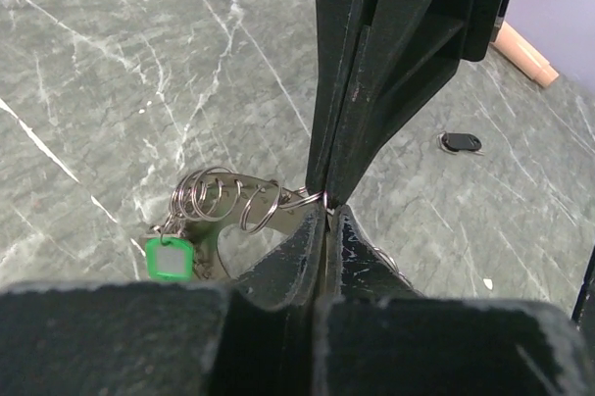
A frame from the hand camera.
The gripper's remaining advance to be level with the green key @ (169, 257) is 0.8 cm.
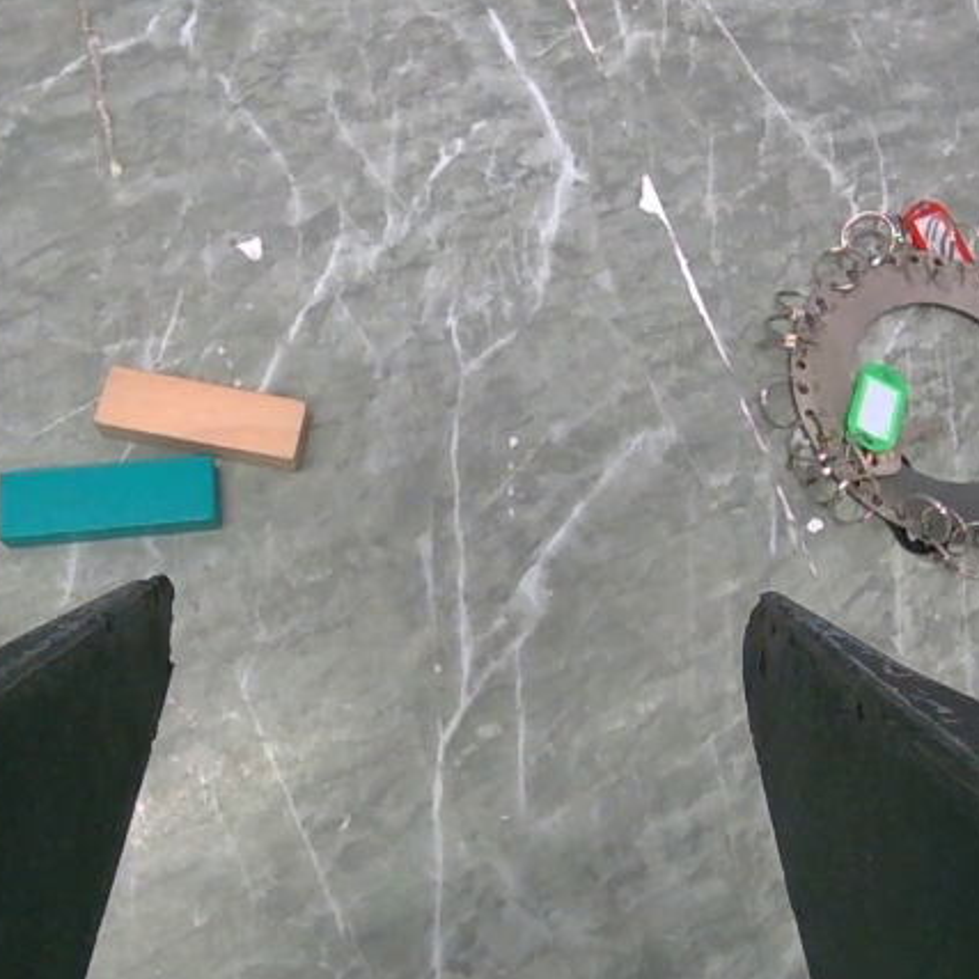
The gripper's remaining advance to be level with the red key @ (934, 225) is 30.6 cm.
